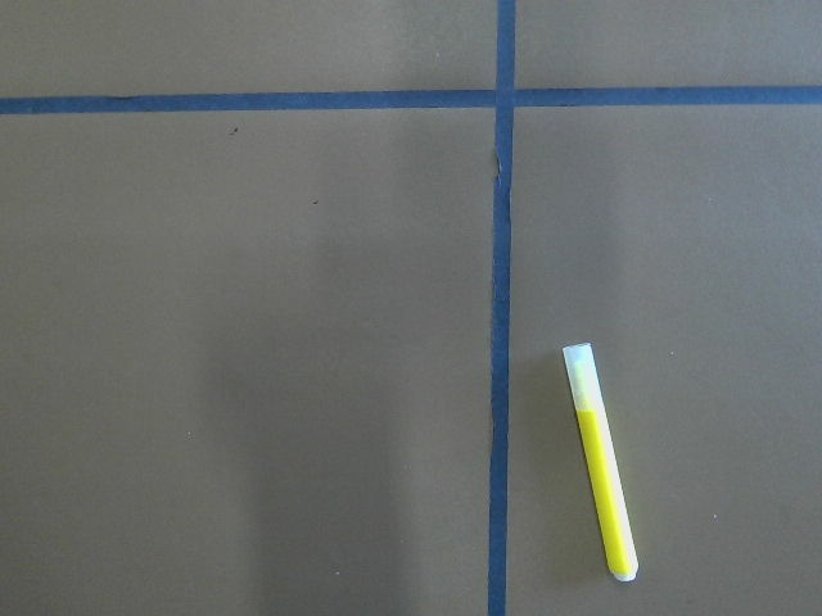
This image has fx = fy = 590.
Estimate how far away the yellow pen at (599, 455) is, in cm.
33.2
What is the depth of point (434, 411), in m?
0.348
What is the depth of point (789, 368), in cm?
33.4
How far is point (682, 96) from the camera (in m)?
0.337
